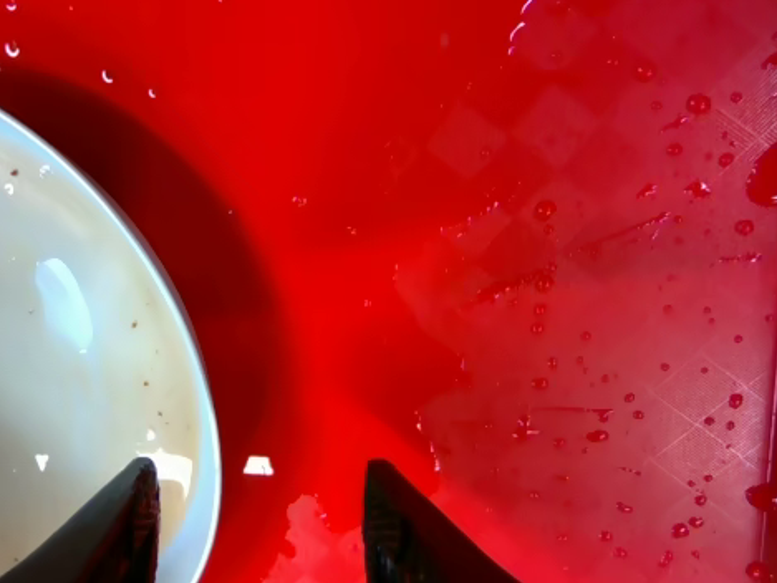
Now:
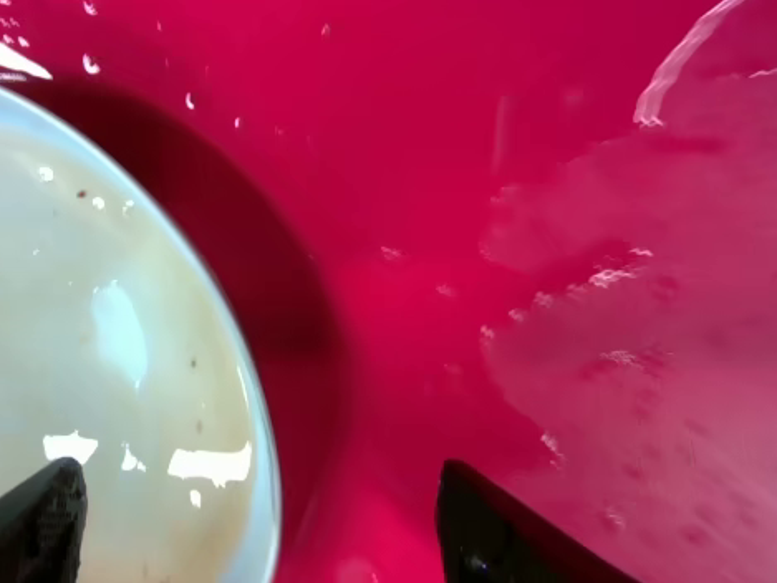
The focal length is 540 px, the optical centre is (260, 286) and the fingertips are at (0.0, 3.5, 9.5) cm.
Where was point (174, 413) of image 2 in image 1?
[120, 371]
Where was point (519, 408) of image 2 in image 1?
[432, 336]
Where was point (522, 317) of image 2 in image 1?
[426, 252]
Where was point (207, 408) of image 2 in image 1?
[151, 362]
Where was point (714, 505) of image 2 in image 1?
[610, 406]
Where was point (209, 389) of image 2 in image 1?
[151, 346]
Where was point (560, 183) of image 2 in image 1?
[442, 124]
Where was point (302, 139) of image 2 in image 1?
[212, 104]
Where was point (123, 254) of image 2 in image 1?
[58, 226]
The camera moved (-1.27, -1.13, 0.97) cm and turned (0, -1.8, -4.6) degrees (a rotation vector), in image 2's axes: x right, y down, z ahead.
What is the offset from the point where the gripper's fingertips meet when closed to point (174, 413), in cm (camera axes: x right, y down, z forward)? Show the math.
Same point in image 1: (120, 371)
Lens distortion: small
Without the rotation = (120, 371) rotated by (0, 1.8, 4.6) degrees = (132, 360)
Shift in y = 360 − 413 = -53 px
Pixels from centre = 360 − 286 = 74 px
Depth = (focal length × move down − pixels from centre × move ahead) / shift = (540 × (-1.13) − 74 × 0.97) / (-53) = (-610.2 − 71.78) / (-53) = -681.98 / (-53) = 12.9 cm
Right of the camera = (x − centre x) × depth / focal length = (174 − 260) × 12.9 / 540 = -2.1 cm
Down from the camera = (y − centre y) × depth / focal length = (413 − 286) × 12.9 / 540 = 3.0 cm
Offset = (right, down, depth) − fingertips = (-2.1, 3.0, 12.9) − (0.0, 3.5, 9.5) = (-2.1, -0.5, 3.4) cm
Between the fingers? no
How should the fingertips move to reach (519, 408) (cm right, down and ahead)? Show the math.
Same point in image 1: (432, 336)
Lens distortion: small
Without the rotation = (432, 336) rotated by (0, 1.8, 4.6) degrees = (446, 351)
Shift in x = 446 − 519 = -73 px
Pixels from centre = 446 − 260 = 186 px
Depth = (focal length × move right − pixels from centre × move ahead) / shift = (540 × (-1.27) − 186 × 0.97) / (-73) = (-685.8 − 180.42) / (-73) = -866.22 / (-73) = 11.9 cm
Right of the camera = (x − centre x) × depth / focal length = (519 − 260) × 11.9 / 540 = 5.7 cm
Down from the camera = (y − centre y) × depth / focal length = (408 − 286) × 11.9 / 540 = 2.7 cm
Offset = (right, down, depth) − fingertips = (5.7, 2.7, 11.9) − (0.0, 3.5, 9.5) = (5.7, -0.8, 2.4) cm
Between the fingers? no
